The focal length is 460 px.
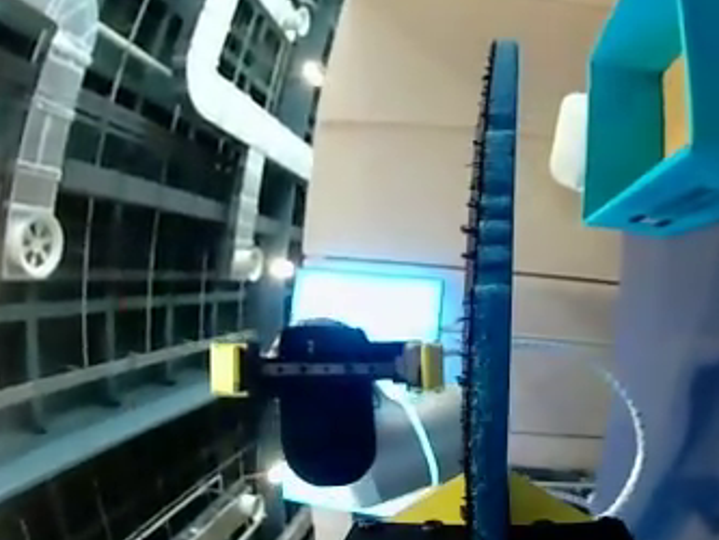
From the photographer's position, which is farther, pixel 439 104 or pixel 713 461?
pixel 439 104

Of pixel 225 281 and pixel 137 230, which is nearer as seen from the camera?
pixel 137 230

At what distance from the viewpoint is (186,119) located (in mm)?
5084

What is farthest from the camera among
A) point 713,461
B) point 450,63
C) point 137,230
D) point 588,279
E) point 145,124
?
point 137,230

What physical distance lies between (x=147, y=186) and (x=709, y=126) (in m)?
5.362

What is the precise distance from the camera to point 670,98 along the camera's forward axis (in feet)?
1.858

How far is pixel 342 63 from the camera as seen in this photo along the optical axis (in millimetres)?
2120

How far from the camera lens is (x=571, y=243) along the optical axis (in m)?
1.857

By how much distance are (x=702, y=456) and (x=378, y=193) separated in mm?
1793

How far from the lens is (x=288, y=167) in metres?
6.089

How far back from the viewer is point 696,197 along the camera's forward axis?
0.362 metres

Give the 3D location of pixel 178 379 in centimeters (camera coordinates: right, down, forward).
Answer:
(-263.4, 142.4, 595.6)

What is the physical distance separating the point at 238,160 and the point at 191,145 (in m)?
0.784

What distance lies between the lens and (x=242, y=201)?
5.927 metres

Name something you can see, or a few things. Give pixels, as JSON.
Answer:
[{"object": "insole", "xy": [489, 299]}]

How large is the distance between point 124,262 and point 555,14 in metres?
4.885

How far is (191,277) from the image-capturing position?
19.731 ft

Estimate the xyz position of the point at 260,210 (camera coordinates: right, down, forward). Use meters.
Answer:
(-1.469, -0.857, 6.499)
